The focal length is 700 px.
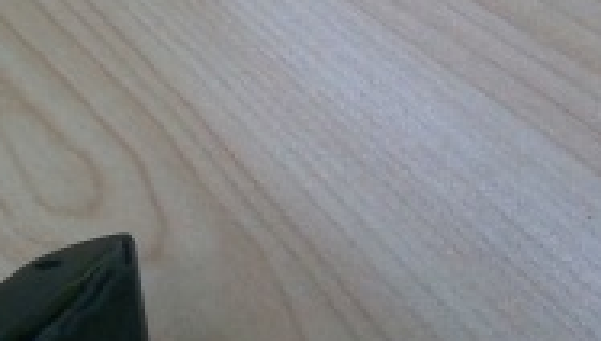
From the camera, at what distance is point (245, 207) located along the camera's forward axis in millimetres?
113

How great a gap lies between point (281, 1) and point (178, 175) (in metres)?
0.04

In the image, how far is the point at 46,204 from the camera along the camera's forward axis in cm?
11.9

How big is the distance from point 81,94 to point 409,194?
5.9cm

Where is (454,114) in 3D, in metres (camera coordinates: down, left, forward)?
(-0.009, -0.026, 0.115)

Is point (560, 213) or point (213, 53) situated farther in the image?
point (213, 53)

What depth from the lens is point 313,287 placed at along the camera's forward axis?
0.10m

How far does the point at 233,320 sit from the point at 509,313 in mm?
40

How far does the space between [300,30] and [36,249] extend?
0.06 metres

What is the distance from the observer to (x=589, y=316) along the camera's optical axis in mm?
95

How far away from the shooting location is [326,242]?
0.11 meters

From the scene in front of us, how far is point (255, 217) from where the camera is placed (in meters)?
0.11

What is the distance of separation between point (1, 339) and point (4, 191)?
0.06 metres

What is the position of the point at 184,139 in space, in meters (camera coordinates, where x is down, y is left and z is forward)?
(-0.005, 0.018, 0.121)

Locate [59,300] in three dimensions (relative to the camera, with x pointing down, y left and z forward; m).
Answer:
(0.013, 0.023, 0.072)

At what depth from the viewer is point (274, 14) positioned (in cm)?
13.1

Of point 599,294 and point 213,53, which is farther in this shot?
point 213,53

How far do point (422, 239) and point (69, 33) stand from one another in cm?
7.5

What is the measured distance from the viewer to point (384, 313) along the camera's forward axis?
0.10 meters

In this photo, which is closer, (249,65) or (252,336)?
(252,336)

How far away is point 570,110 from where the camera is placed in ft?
0.37
